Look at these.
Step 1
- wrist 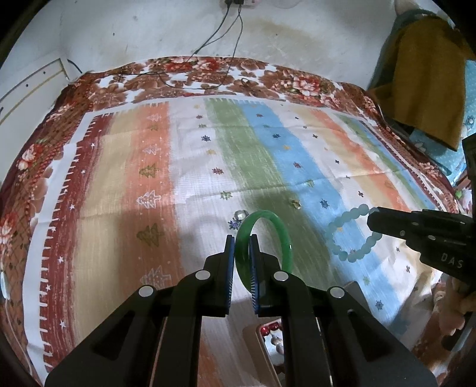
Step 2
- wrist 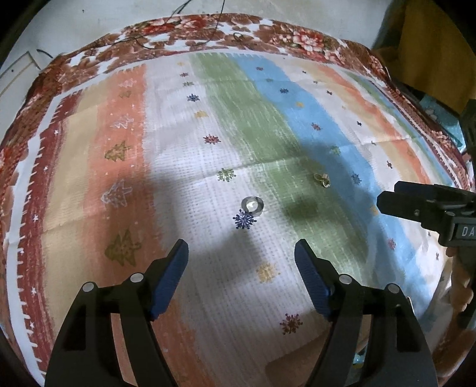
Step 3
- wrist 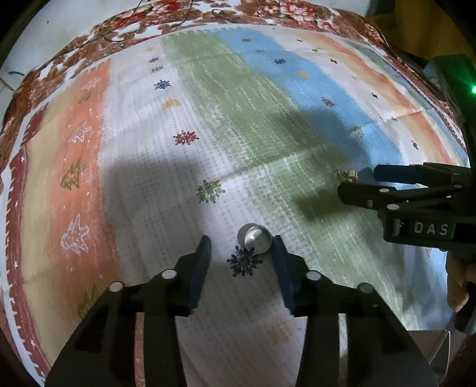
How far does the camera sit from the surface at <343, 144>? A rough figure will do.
around 17 centimetres

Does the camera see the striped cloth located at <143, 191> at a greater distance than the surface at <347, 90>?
no

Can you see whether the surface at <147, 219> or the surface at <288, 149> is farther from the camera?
the surface at <288, 149>

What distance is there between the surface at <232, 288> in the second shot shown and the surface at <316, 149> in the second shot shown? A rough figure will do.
around 23 centimetres

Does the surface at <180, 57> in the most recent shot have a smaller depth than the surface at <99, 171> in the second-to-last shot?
no

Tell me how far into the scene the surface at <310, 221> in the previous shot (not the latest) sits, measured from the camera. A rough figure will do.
around 20 centimetres

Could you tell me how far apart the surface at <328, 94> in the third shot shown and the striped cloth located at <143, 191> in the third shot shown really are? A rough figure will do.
around 26 centimetres

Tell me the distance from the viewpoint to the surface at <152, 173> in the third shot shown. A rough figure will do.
around 14 centimetres

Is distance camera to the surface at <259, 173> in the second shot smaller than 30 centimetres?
yes

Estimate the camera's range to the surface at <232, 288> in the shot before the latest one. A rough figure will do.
around 15 centimetres

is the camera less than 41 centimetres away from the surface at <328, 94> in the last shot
yes

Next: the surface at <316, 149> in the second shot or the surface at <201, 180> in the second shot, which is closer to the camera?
the surface at <201, 180> in the second shot

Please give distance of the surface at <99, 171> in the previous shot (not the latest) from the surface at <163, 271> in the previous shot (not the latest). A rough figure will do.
around 19 centimetres

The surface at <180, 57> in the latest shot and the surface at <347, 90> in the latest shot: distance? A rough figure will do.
around 28 centimetres

